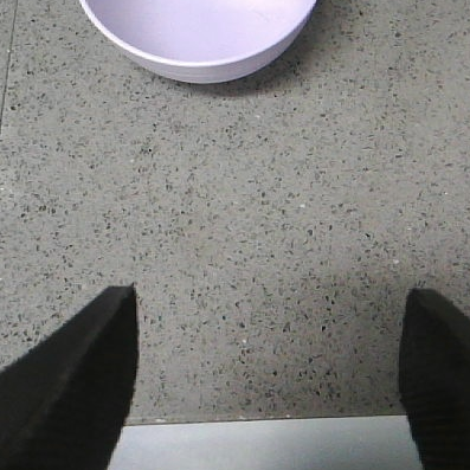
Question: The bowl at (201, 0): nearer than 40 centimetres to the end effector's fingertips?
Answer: Yes

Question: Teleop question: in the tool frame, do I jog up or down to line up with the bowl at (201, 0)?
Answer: Up

